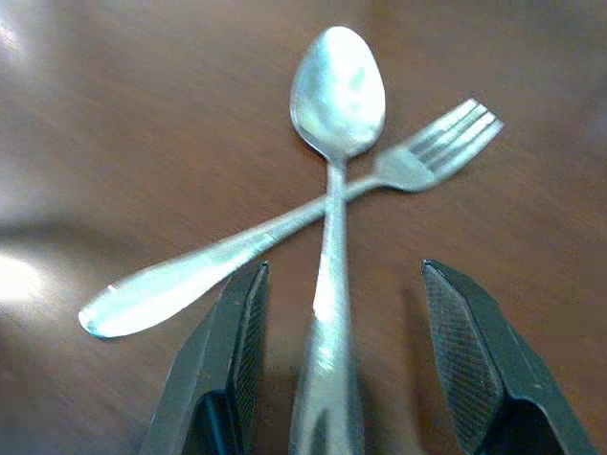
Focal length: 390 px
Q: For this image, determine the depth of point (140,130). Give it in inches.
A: About 5.9 inches.
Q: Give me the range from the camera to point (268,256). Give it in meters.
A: About 0.126 meters.
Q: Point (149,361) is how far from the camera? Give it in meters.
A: About 0.106 meters.
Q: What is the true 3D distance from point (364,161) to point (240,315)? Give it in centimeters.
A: About 9.0 centimeters.
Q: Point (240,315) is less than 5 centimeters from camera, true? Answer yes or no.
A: No.
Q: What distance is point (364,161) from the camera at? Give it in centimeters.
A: About 15.0 centimeters.
